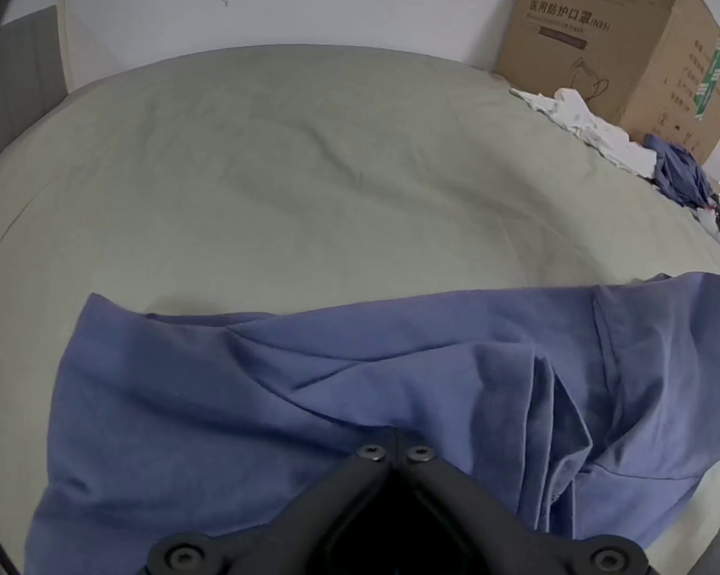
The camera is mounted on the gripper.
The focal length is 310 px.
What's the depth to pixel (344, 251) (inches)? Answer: 7.1 in.
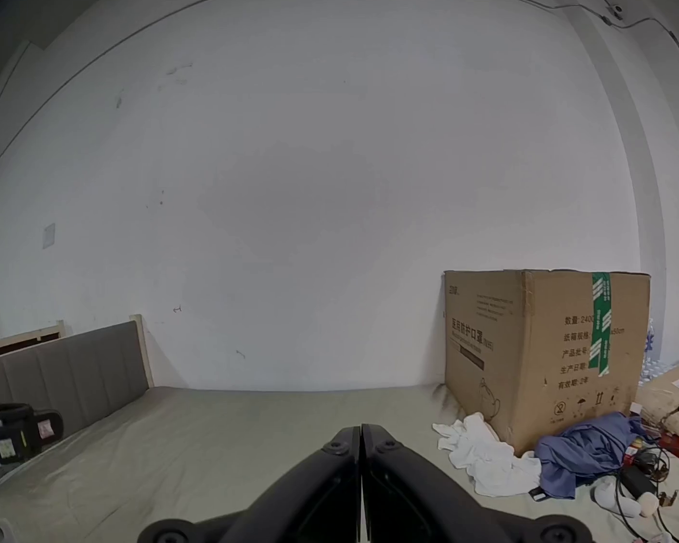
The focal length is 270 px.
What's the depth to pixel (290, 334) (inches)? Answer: 45.2 in.
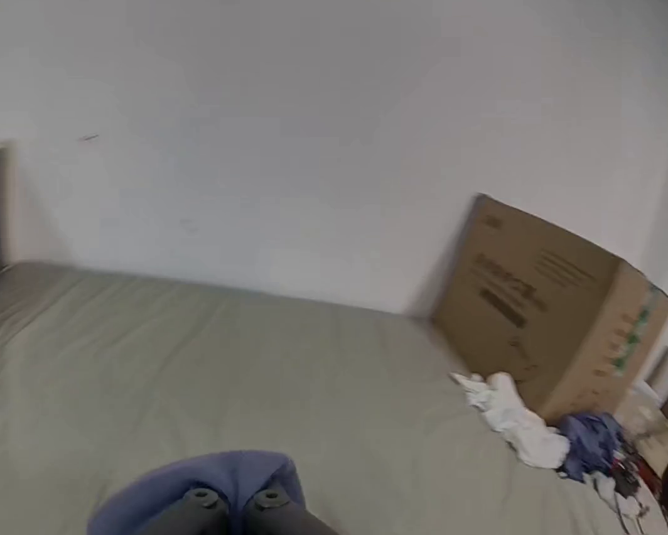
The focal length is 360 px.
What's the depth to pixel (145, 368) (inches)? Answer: 22.9 in.
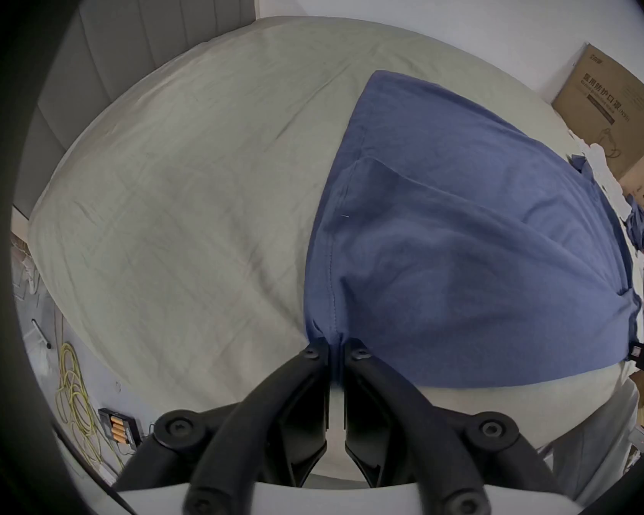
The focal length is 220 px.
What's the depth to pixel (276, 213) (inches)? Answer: 5.6 in.
